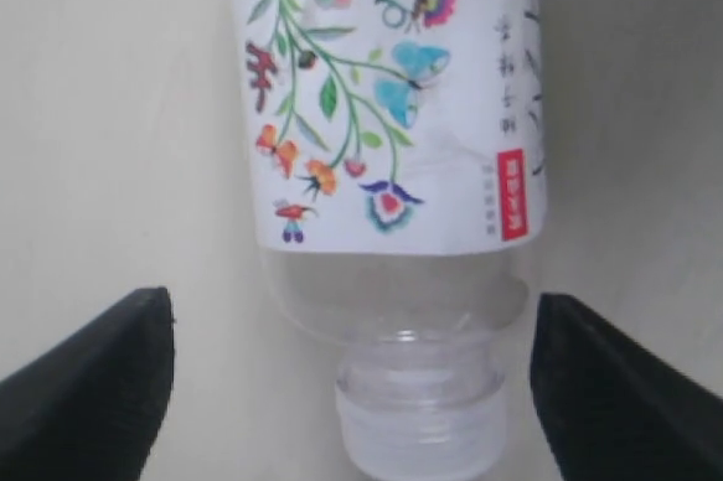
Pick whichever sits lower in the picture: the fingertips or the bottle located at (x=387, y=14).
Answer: the fingertips
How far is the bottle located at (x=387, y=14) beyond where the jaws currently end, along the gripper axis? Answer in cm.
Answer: roughly 1.0 cm
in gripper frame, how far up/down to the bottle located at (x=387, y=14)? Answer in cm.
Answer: 6.0 cm up
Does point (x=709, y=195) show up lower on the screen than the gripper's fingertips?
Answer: no
